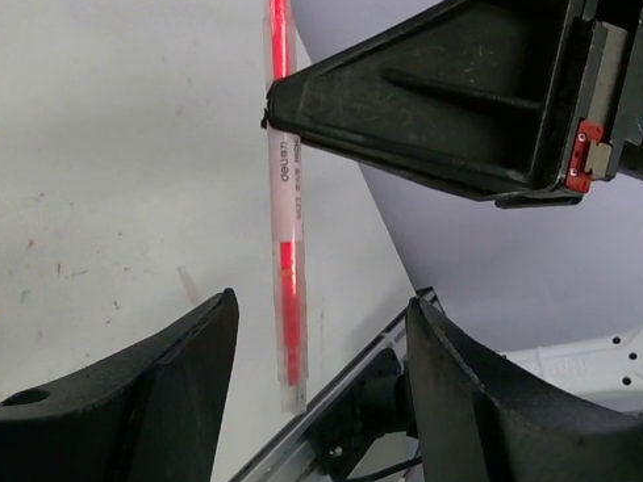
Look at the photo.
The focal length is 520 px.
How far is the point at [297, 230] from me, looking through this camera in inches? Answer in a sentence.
I'd say 6.2 in.
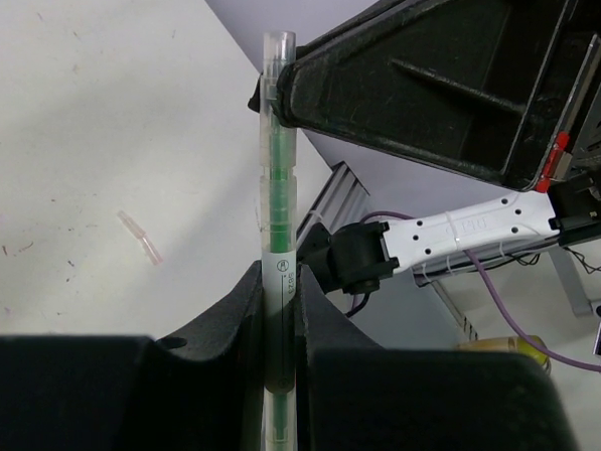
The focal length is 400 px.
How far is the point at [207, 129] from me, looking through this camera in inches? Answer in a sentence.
I'd say 21.8 in.
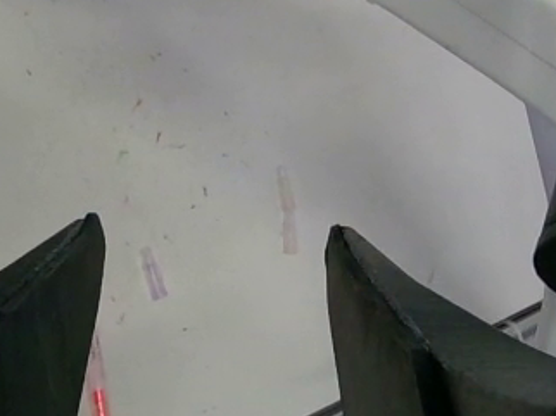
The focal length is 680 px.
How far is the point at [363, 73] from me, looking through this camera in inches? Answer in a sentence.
I'd say 24.2 in.
